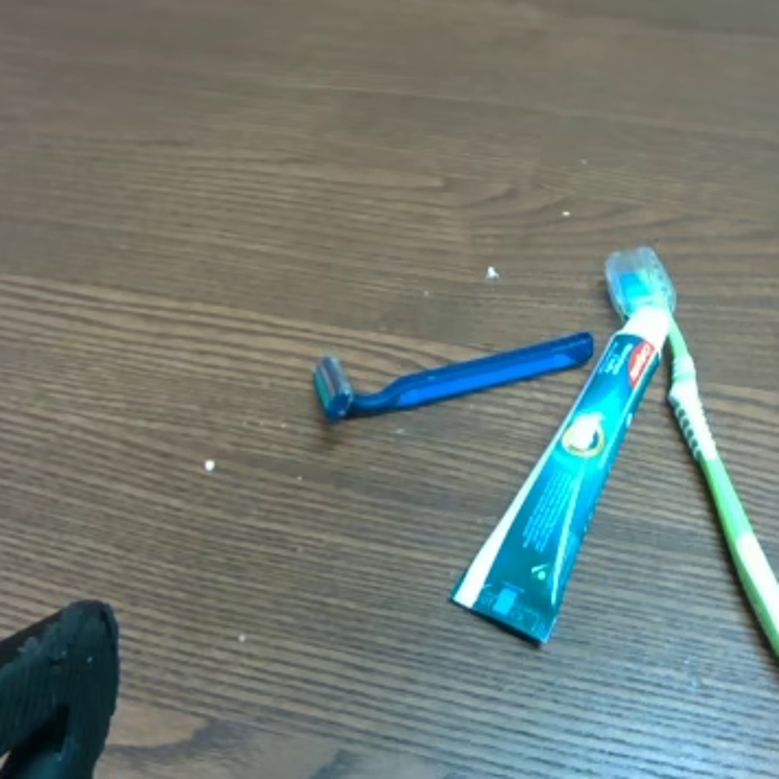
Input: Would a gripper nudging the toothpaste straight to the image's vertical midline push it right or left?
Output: left
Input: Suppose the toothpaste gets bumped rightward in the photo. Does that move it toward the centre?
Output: no
